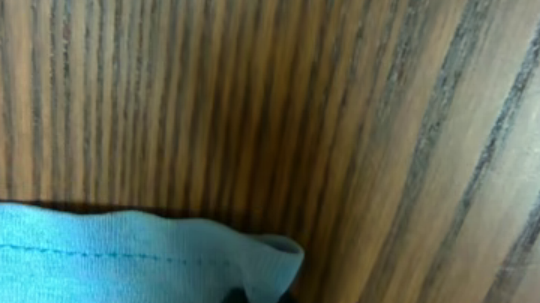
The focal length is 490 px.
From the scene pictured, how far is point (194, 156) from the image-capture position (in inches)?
3.34

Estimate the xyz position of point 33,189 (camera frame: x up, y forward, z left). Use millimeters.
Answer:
(-7, 91, 45)

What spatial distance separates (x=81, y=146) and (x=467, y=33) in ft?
0.218

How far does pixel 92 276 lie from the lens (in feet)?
0.316

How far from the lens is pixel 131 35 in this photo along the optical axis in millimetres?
78

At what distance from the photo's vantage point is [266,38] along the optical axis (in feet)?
0.249

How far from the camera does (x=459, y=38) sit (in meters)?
0.073

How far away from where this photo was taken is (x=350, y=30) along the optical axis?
0.074 m

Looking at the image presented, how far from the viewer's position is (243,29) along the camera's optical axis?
75mm

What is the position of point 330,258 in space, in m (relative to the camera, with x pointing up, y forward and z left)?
(-0.020, 0.091, -0.011)

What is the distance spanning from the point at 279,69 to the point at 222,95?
0.034 feet

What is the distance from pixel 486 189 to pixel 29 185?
8.2cm

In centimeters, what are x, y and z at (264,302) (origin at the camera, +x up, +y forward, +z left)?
(-2.8, 9.1, 0.1)

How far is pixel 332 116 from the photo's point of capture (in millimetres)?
80

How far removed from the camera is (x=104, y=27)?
0.078 m

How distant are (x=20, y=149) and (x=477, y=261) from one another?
8.5 centimetres
